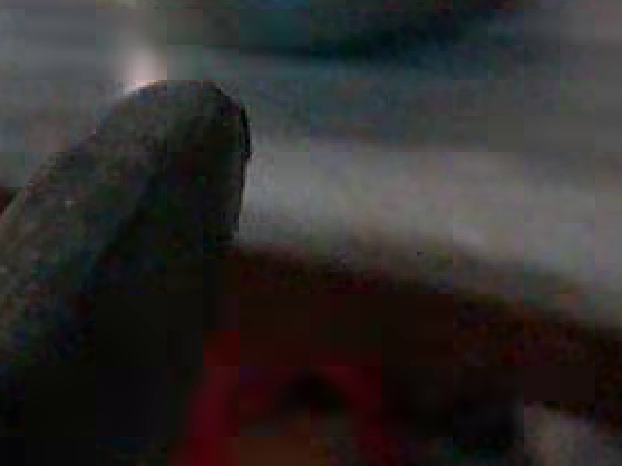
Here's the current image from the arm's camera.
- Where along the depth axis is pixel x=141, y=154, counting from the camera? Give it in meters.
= 0.080
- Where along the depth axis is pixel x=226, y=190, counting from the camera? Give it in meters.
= 0.092
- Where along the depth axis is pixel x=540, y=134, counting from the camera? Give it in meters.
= 0.176
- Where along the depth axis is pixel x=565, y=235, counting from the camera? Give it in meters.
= 0.155
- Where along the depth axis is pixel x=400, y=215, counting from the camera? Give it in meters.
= 0.166
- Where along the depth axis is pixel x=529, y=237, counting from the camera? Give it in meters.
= 0.156
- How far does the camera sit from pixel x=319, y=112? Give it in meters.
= 0.193
